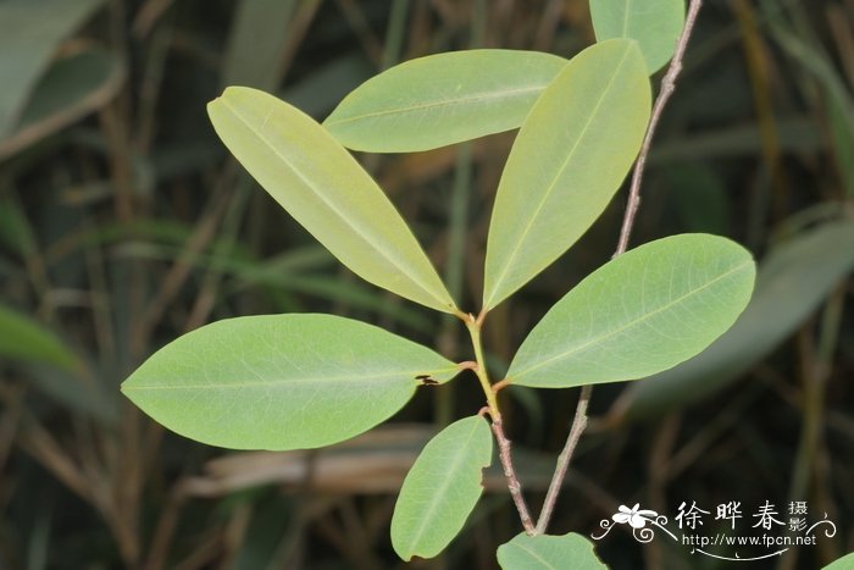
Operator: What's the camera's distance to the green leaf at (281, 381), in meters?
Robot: The green leaf at (281, 381) has a depth from the camera of 0.374 metres.
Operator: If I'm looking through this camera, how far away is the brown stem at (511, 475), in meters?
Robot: The brown stem at (511, 475) sits 0.362 metres from the camera.
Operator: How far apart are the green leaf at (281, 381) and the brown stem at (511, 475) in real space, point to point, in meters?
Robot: Straight-line distance, the green leaf at (281, 381) to the brown stem at (511, 475): 0.054 metres.
